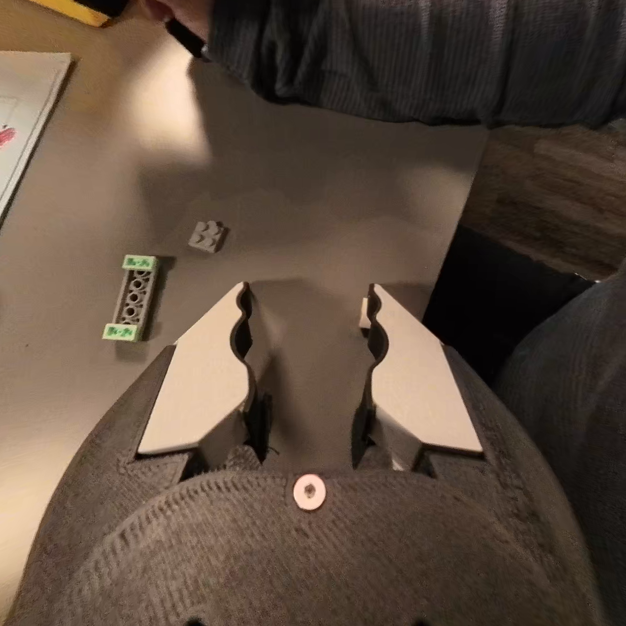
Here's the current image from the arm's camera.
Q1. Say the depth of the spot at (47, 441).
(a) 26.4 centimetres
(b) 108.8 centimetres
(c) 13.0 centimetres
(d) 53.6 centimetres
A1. (c) 13.0 centimetres

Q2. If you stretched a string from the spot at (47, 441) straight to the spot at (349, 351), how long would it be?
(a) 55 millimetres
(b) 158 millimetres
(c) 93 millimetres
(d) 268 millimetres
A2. (b) 158 millimetres

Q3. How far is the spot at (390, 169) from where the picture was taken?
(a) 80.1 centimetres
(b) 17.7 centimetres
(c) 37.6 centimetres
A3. (b) 17.7 centimetres

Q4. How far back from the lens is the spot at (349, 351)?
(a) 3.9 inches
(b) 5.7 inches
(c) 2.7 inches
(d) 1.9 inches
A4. (b) 5.7 inches

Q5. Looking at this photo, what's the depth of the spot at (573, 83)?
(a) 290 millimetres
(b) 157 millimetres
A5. (b) 157 millimetres

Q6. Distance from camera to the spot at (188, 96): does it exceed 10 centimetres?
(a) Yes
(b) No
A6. (a) Yes

